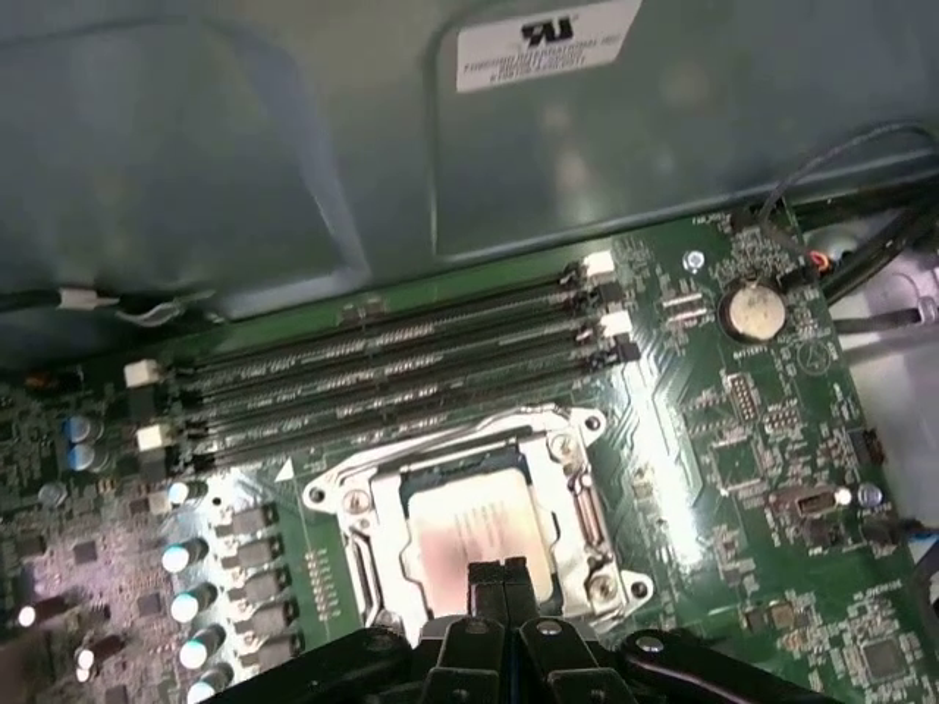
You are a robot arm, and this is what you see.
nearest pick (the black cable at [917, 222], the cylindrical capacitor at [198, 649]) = the cylindrical capacitor
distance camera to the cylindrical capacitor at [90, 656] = 16.8 centimetres
